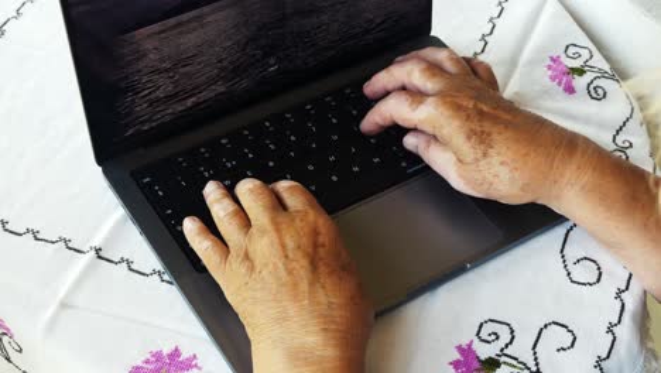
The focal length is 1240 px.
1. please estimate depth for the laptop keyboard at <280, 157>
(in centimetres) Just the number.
98
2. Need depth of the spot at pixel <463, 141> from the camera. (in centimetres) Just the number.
94
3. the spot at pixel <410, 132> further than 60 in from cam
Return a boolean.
False
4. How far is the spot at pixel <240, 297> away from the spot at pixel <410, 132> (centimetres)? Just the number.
21
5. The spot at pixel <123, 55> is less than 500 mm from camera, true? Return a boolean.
False
